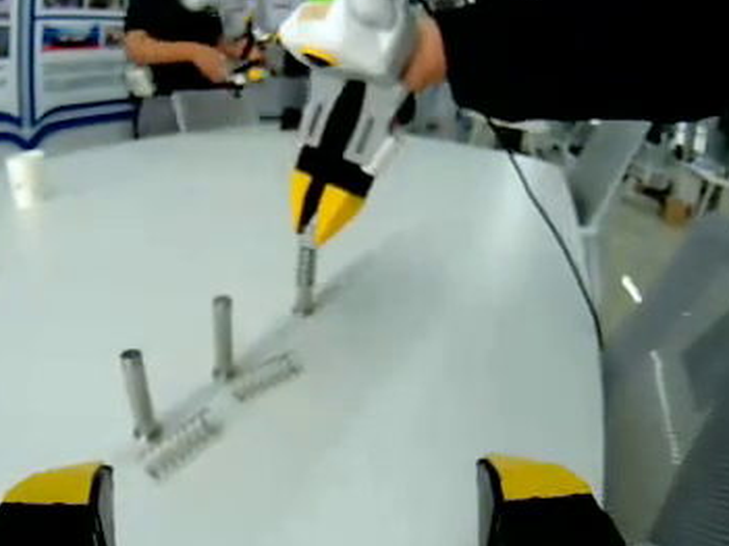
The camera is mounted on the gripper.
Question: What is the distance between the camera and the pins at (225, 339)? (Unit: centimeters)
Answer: about 26 centimeters

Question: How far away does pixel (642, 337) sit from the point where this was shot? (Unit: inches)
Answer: about 13 inches

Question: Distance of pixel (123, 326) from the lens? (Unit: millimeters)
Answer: about 309 millimeters

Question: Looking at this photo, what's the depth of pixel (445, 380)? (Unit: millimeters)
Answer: about 307 millimeters

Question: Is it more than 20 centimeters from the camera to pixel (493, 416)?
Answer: yes

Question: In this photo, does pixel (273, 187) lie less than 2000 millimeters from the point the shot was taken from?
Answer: yes

